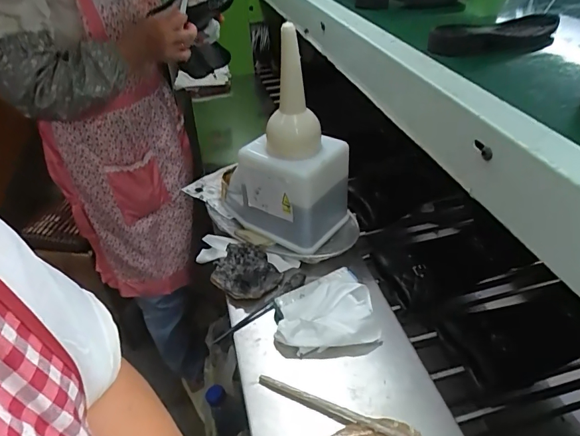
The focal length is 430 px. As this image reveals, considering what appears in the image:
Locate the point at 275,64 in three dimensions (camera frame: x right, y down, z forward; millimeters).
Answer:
(-53, -540, 1517)

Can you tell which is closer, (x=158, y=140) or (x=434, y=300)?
(x=434, y=300)

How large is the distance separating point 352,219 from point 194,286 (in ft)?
2.336

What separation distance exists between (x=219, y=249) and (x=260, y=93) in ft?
2.740

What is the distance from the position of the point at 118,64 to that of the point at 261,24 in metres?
0.757

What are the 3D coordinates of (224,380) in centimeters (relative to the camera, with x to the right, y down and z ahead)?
(-14.9, 37.0, 98.0)

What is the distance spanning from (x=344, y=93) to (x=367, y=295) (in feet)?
1.275

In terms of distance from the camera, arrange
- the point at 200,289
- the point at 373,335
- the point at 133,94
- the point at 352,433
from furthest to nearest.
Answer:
1. the point at 200,289
2. the point at 133,94
3. the point at 373,335
4. the point at 352,433

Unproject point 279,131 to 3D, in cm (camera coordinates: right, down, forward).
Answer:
(-1.8, -14.4, 72.0)

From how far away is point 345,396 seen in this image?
548 millimetres

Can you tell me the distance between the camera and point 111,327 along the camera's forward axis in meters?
0.361

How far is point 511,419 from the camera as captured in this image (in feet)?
2.525

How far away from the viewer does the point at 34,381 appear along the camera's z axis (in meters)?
0.200

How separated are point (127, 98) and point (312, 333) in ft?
2.086

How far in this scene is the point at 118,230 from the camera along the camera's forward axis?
1.054 metres

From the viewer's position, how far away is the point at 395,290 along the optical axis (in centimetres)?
72.6

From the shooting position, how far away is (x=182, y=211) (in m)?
1.145

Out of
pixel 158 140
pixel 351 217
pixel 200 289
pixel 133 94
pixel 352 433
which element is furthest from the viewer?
pixel 200 289

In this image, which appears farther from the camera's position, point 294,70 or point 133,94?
point 133,94

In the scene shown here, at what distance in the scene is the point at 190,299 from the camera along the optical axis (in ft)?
4.472

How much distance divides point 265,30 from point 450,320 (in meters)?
1.161

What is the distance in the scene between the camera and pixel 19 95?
0.788 m

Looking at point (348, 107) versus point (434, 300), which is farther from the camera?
point (348, 107)
